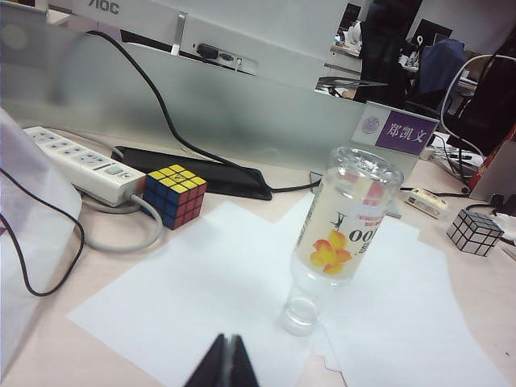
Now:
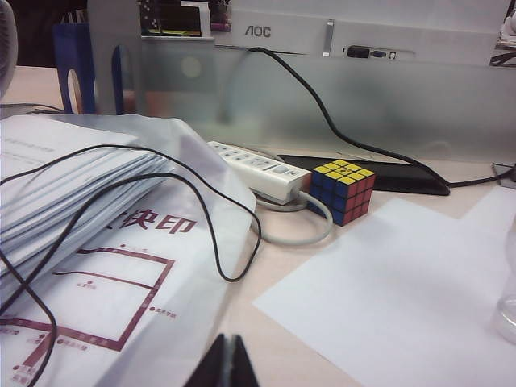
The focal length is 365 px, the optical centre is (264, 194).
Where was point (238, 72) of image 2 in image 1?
[74, 52]
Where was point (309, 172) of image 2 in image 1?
[143, 176]
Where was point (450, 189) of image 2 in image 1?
[272, 195]
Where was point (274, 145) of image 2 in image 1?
[113, 134]
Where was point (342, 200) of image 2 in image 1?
[173, 207]
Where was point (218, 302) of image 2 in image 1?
[27, 319]
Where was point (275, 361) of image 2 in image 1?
[83, 374]
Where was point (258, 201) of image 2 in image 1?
[86, 203]
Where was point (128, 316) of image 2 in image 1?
out of view
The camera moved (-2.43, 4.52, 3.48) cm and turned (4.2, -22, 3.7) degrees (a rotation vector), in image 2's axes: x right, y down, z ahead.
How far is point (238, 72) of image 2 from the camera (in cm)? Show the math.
In image 1: (74, 52)
Lens distortion: small
With the camera's turn undone = (74, 52) rotated by (-4.2, 22, -3.7) degrees = (225, 103)
Parallax in y = 103 - 72 = 31 px
Pixels from centre = 103 - 194 = -91 px
Depth = (focal length * move down - pixels from centre * move ahead) / parallax = (365 * 4.52 - (-91) * 3.48) / 31 = (1649.8 - (-316.68)) / 31 = 1966.48 / 31 = 63.4 cm
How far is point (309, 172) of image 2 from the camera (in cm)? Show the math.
In image 1: (143, 176)
Lens distortion: small
With the camera's turn undone = (143, 176) rotated by (-4.2, 22, -3.7) degrees = (287, 206)
Parallax in y = 206 - 172 = 34 px
Pixels from centre = 206 - 194 = 12 px
Depth = (focal length * move down - pixels from centre * move ahead) / parallax = (365 * 4.52 - 12 * 3.48) / 34 = (1649.8 - 41.76) / 34 = 1608.04 / 34 = 47.3 cm
